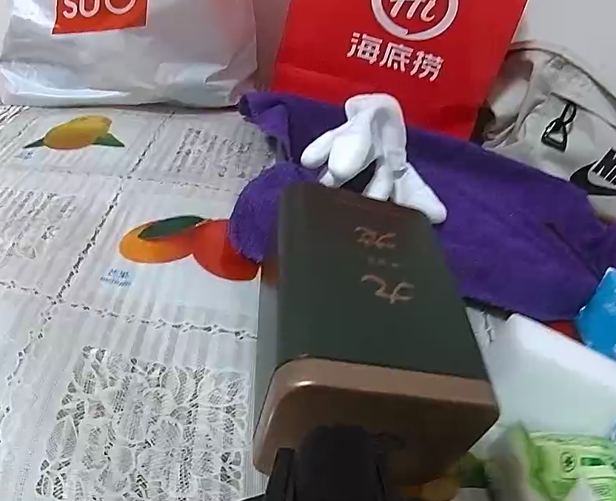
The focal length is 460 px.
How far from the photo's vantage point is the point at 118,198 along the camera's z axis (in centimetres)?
28.0

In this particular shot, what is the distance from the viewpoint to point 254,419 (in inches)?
6.55

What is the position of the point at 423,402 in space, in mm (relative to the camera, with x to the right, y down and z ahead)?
(37, 47, 134)

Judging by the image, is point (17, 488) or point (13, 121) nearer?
point (17, 488)

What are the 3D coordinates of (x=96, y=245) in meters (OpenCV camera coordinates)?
(-0.120, -0.007, 0.240)

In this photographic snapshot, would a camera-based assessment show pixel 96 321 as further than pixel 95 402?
Yes

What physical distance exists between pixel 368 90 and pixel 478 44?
12.9cm

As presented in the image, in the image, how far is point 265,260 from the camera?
8.81 inches

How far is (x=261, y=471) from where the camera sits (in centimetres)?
15.8

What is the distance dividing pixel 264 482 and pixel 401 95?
413 mm

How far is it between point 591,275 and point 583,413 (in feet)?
0.68

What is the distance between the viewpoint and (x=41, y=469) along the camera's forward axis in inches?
5.27

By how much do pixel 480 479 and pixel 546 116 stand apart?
0.46m

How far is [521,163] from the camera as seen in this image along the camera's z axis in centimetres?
45.7

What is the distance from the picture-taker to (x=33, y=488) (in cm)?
12.7

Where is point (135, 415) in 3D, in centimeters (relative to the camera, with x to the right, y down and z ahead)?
(-7.1, 6.3, 16.5)

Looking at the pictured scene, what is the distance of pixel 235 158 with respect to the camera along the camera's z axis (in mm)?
355

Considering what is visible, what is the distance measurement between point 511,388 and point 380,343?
0.09 meters

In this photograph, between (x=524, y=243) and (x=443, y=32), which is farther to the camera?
(x=443, y=32)

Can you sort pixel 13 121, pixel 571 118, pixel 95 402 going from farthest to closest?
pixel 571 118, pixel 13 121, pixel 95 402

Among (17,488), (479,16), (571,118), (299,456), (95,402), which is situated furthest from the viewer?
(571,118)

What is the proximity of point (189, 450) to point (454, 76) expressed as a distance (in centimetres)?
43.9

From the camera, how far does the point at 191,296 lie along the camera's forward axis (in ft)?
0.74
